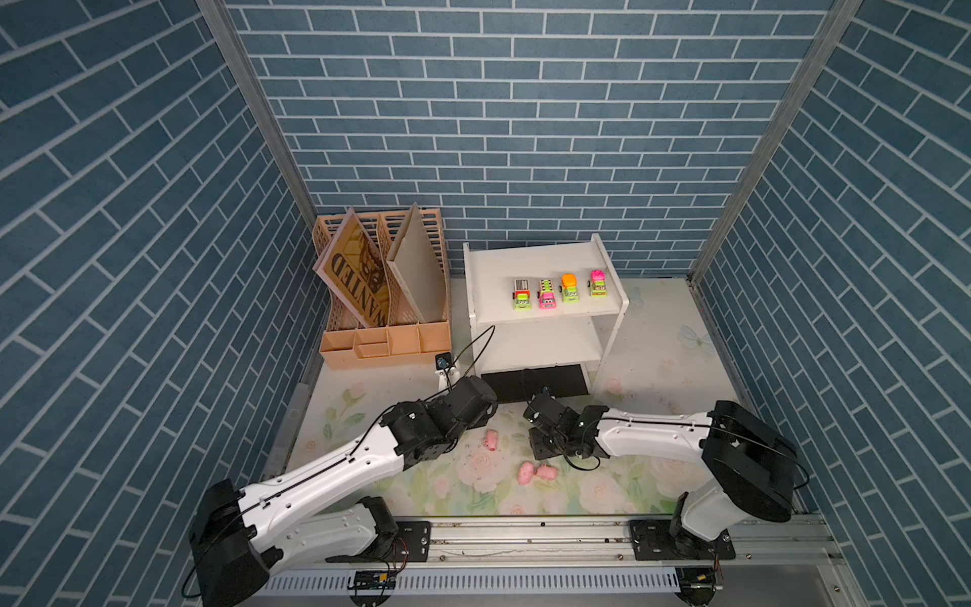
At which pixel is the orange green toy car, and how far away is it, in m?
(568, 288), 0.697 m
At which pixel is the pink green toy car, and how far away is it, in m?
(597, 282), 0.704 m
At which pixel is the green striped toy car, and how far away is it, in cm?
(547, 300), 68.4 cm
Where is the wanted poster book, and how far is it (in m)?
(352, 262), 0.945 m
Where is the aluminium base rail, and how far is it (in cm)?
(415, 543), 74.6 cm
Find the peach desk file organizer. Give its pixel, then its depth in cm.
(386, 285), 104.4 cm
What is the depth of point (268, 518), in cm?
41.1
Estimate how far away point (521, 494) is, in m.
0.81
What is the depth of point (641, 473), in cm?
84.7
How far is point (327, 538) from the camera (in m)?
0.55
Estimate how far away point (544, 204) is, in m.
1.06
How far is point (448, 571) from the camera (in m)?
0.73
